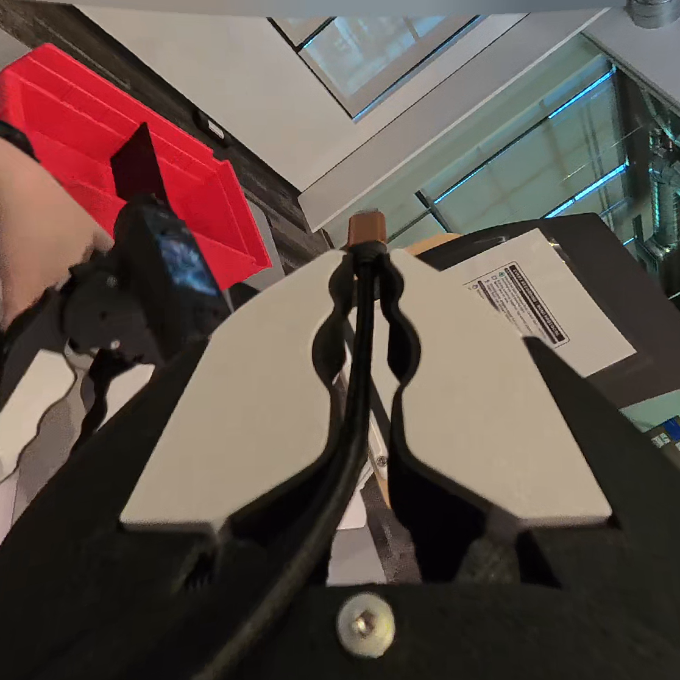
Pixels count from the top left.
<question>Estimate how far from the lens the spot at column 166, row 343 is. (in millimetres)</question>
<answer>251</answer>
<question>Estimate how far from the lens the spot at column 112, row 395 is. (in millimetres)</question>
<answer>331</answer>
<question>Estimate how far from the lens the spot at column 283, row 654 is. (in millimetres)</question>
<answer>53</answer>
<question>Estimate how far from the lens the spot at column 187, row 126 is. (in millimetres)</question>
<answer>2898</answer>
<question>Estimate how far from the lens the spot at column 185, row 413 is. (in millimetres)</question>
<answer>83</answer>
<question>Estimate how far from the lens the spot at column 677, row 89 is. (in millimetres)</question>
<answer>2638</answer>
